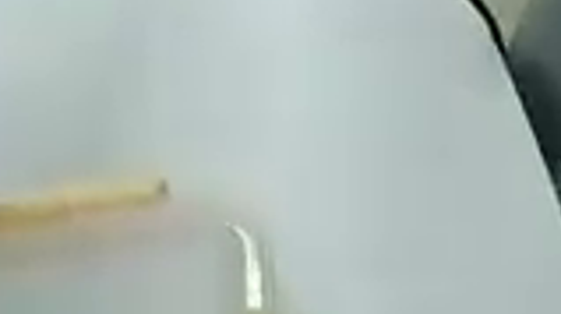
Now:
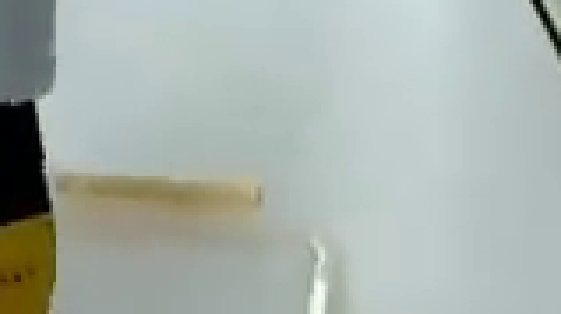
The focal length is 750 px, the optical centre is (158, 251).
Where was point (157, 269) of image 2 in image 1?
[71, 289]
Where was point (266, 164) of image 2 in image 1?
[165, 151]
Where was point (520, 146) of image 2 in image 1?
[430, 78]
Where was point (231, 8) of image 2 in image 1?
out of view
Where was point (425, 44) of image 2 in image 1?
out of view
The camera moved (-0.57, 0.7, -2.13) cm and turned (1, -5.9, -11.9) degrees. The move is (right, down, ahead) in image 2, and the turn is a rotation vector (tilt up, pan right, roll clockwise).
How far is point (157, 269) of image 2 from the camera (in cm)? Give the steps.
Match in image 1: (71, 289)
Lens distortion: small
With the camera's turn undone = (71, 289) rotated by (-1, 5.9, 11.9) degrees = (141, 291)
Shift in y = 291 - 269 = 22 px
Pixels from centre = 291 - 251 = 40 px
Depth = (focal length · move down - pixels from centre · move ahead) / shift = (750 · 0.7 - 40 · (-2.13)) / 22 = (525 - (-85.2)) / 22 = 610.2 / 22 = 27.7 cm
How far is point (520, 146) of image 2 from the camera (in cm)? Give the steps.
Match in image 1: (430, 78)
Lens distortion: too large to triangulate
Depth by eye ≈ 28.9 cm
